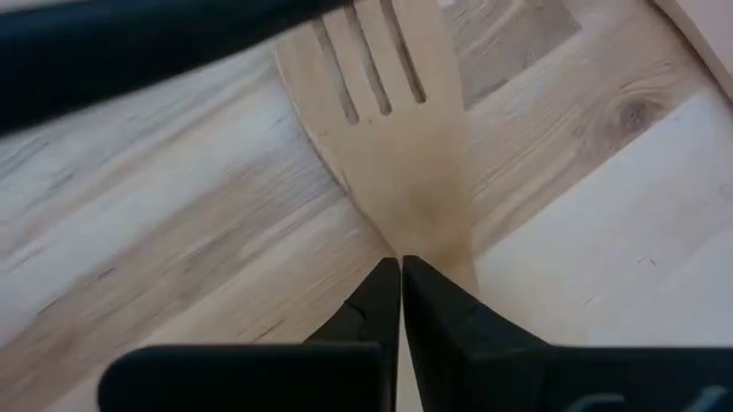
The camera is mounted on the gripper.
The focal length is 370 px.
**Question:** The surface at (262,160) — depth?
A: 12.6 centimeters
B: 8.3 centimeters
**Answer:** A

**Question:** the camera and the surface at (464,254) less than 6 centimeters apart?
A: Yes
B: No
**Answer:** B

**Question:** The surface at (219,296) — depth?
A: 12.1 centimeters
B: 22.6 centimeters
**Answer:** A

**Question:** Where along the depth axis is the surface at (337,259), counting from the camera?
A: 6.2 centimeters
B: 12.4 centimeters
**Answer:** B

